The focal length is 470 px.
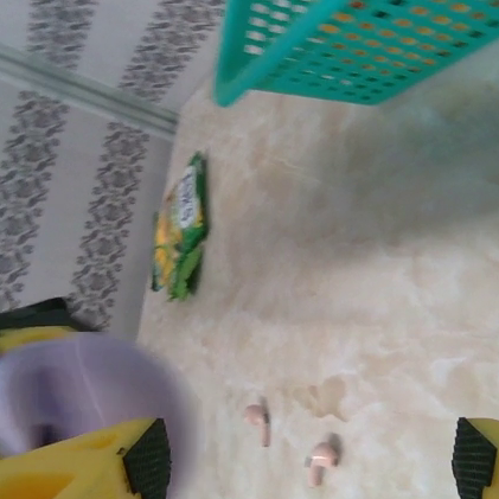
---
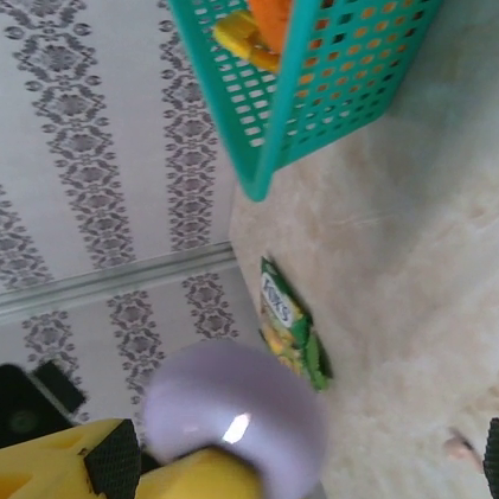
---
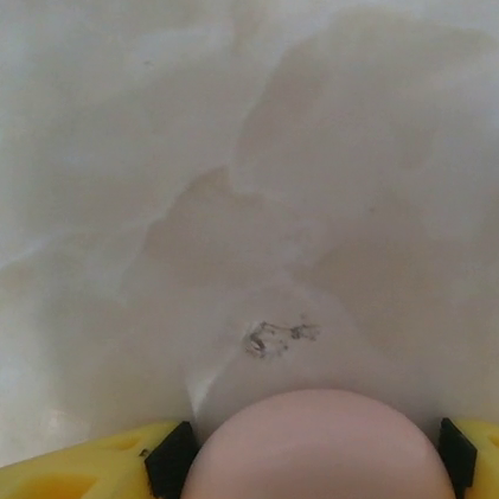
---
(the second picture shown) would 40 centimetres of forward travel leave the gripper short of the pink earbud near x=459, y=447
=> no
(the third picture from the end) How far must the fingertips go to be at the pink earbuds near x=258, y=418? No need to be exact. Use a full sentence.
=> The straight-line distance between the gripper tips and the pink earbuds near x=258, y=418 is 28 centimetres.
